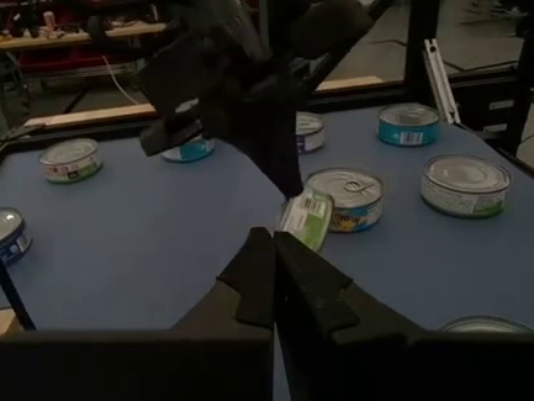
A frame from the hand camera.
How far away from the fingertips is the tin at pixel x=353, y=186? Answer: The fingertips are 13.2 in from the tin at pixel x=353, y=186.
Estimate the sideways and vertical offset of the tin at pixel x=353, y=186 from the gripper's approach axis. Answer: The in-plane displacement from the gripper axis to the tin at pixel x=353, y=186 amounts to 4.2 in right and 3.7 in down.
